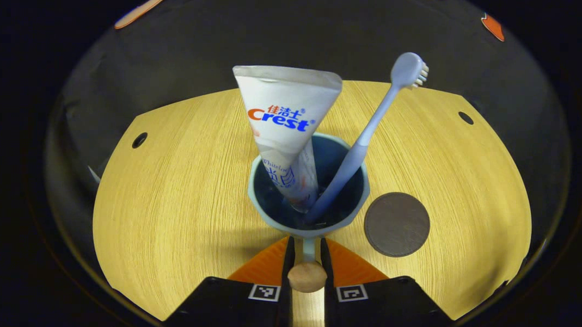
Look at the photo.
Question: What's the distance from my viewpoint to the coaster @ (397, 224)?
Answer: Roughly 18.8 cm from the viewpoint.

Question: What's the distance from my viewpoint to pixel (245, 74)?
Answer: Roughly 6.9 cm from the viewpoint.

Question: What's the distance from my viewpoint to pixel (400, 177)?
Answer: Roughly 23.6 cm from the viewpoint.

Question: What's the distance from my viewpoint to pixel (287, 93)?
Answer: Roughly 6.8 cm from the viewpoint.

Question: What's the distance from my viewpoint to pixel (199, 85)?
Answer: Roughly 37.6 cm from the viewpoint.

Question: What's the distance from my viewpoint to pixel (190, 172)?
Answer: Roughly 28.0 cm from the viewpoint.

